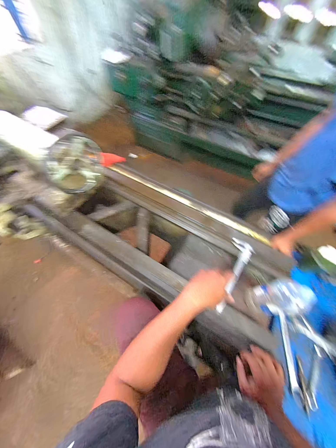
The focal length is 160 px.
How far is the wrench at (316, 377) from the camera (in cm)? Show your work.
Edges: (318, 346), (311, 410)
Actual size across the view ~ 22.8 cm
Size in pixels = sqrt((318 - 311)**2 + (410 - 346)**2) = 64 px
Distance from the camera = focal length * actual size / size in pixels = 160 * 22.8 / 64 = 57.0 cm
